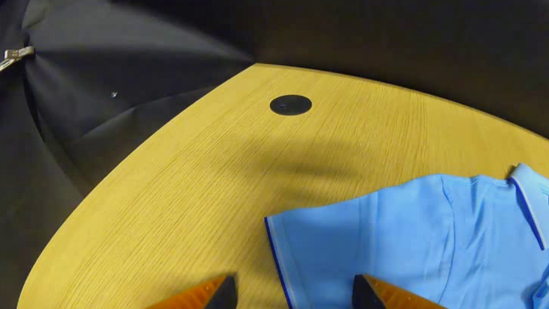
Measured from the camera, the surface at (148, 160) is 0.250 metres away.
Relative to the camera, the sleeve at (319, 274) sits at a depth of 0.146 metres.
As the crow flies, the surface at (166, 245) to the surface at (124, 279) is 0.055 metres.
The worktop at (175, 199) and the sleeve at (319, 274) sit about 0.147 metres from each other.
